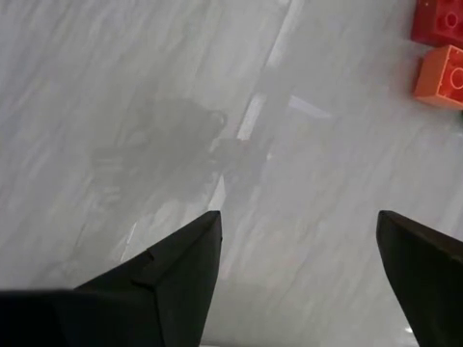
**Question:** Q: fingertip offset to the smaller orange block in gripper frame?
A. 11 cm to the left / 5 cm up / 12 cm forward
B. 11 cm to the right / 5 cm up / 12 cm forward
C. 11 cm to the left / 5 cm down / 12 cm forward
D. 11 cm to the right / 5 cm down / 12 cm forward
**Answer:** B

